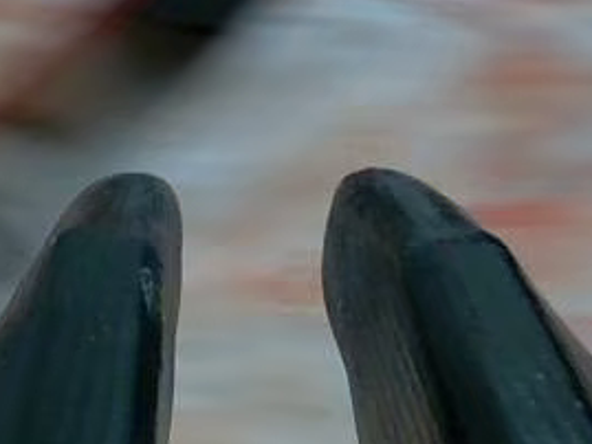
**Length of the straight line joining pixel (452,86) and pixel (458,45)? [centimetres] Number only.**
4.6

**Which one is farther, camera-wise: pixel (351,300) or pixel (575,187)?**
pixel (575,187)

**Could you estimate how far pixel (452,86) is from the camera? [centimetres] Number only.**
48.7

